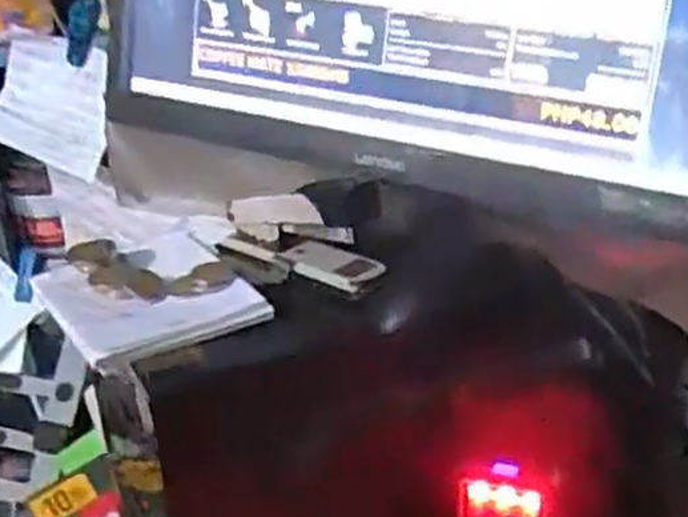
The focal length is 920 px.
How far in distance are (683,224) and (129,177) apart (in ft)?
1.539

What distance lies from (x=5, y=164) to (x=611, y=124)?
926 mm

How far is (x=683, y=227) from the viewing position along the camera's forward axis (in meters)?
0.473

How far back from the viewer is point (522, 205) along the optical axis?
0.541 m

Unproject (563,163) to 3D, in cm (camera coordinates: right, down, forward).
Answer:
(12.3, -5.4, 51.1)

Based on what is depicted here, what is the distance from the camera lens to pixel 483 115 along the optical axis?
540mm

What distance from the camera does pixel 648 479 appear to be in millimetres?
780

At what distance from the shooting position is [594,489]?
0.787m

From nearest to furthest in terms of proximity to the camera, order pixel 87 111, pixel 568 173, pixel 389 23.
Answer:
pixel 568 173
pixel 389 23
pixel 87 111

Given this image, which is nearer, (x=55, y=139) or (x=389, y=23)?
(x=389, y=23)

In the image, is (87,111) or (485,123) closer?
(485,123)

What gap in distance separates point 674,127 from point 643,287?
105mm

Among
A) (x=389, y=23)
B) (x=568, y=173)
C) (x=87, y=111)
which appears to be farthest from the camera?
(x=87, y=111)

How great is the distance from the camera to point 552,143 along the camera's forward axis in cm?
51.5

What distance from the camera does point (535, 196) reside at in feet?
1.746

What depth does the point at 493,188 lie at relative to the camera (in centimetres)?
54.7

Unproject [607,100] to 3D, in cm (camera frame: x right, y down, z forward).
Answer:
(14.2, -8.5, 48.9)

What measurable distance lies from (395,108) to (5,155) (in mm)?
769

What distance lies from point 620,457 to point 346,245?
347 millimetres

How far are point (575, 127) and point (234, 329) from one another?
23.5cm

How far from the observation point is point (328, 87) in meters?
0.607

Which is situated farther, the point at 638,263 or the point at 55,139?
the point at 55,139

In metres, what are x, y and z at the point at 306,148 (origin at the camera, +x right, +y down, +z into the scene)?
(-0.023, -0.072, 0.627)
